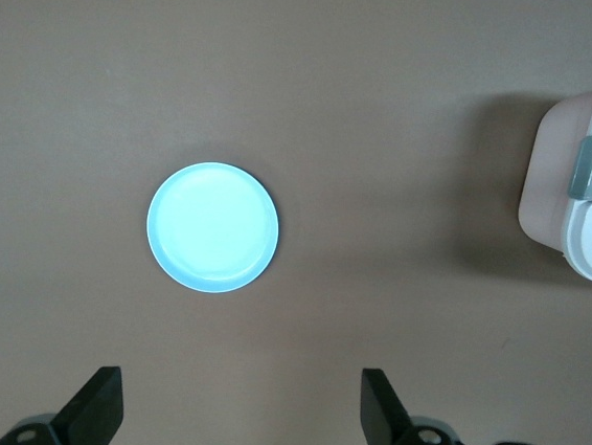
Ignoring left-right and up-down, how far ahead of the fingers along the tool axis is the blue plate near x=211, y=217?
427 millimeters.
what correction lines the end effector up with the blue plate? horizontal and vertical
Left by 70 millimeters, up by 55 millimeters.
